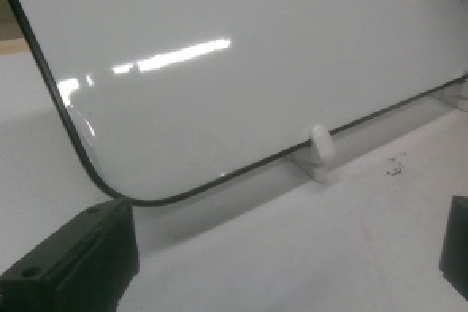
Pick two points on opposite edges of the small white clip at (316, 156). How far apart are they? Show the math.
Physical size ≈ 2.8 cm
Edges: (306, 171), (331, 136)
Size in pixels = √((331 − 306)² + (171 − 136)²) = 43 px
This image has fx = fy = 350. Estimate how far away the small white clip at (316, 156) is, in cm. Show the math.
Depth = focal length × physical size ÷ size in pixels = 350 × 2.8 ÷ 43 = 22.8 cm
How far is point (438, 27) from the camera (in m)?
0.262
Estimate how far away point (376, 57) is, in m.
0.230
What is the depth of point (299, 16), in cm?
19.9
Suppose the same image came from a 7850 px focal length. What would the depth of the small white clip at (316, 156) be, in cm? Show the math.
Depth = focal length × physical size ÷ size in pixels = 7850 × 2.8 ÷ 43 = 511.2 cm
